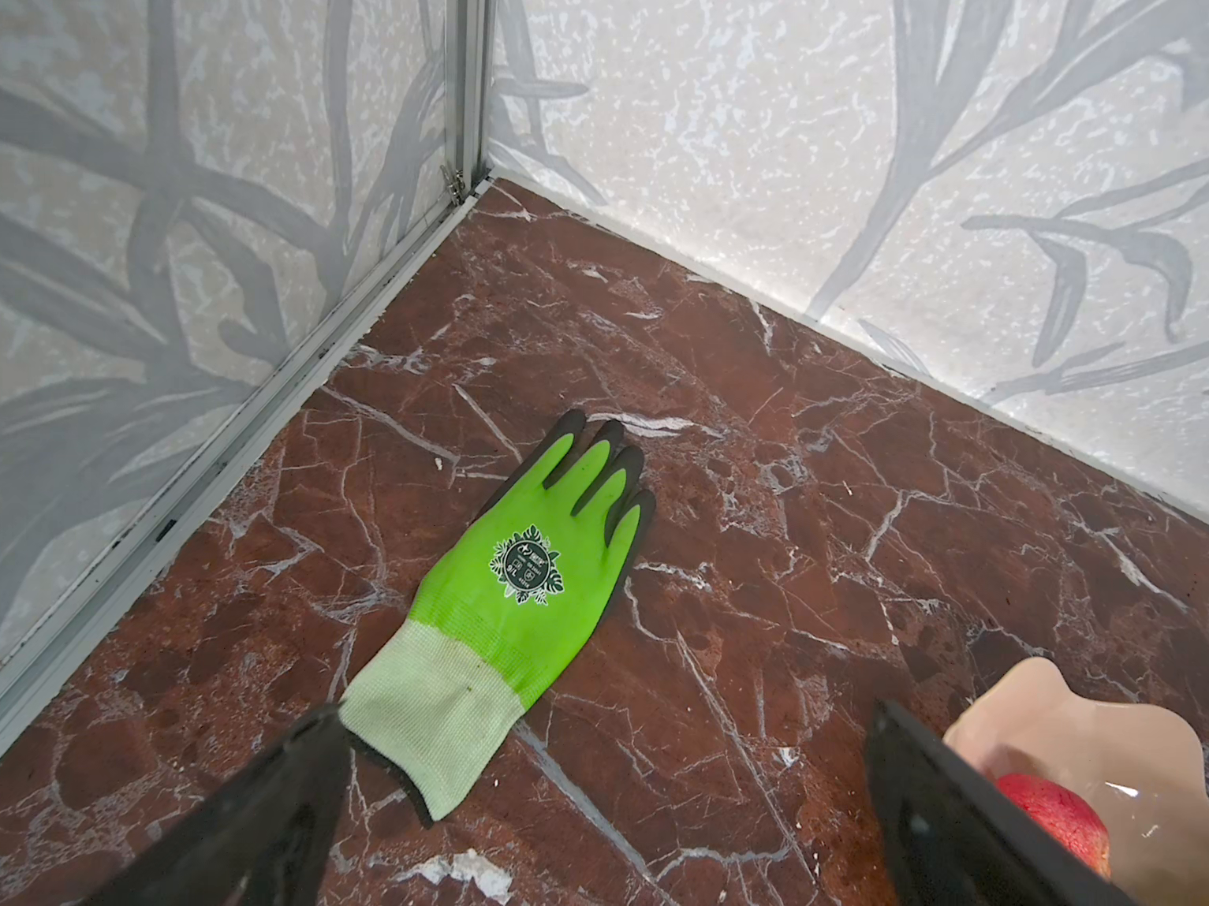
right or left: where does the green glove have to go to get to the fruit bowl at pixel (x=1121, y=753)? right
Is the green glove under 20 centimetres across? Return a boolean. true
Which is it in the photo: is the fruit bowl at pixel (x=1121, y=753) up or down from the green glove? down
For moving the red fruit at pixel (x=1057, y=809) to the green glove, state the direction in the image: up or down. up
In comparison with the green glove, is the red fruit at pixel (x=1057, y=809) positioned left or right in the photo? right
